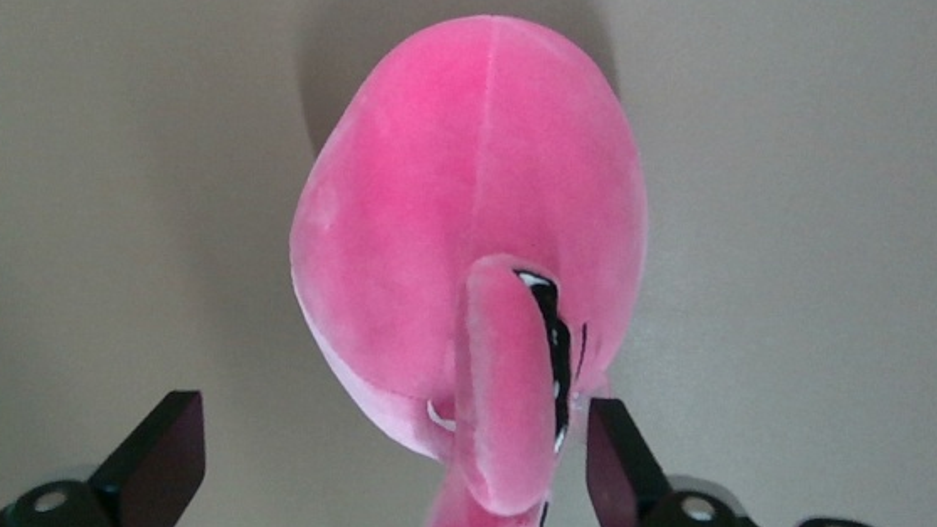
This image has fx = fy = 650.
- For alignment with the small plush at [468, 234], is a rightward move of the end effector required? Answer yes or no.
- yes
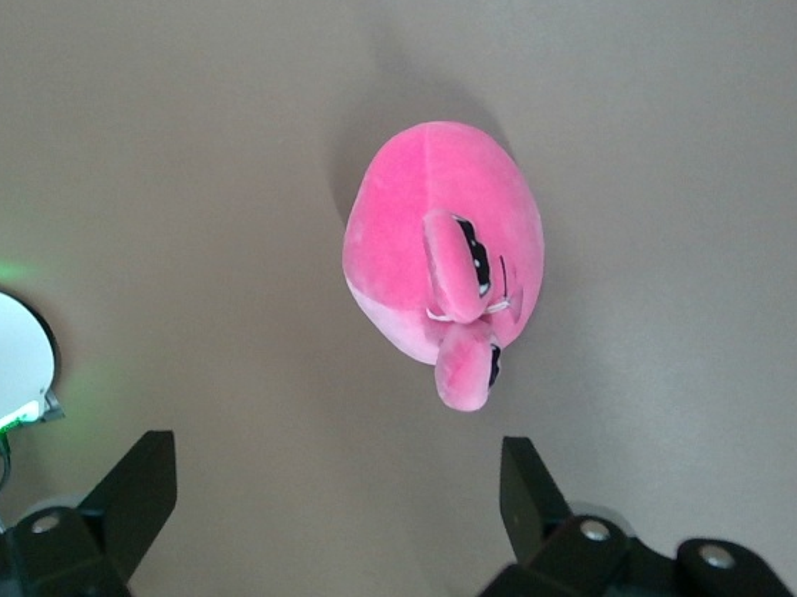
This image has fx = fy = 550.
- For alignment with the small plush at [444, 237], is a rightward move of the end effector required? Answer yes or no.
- yes
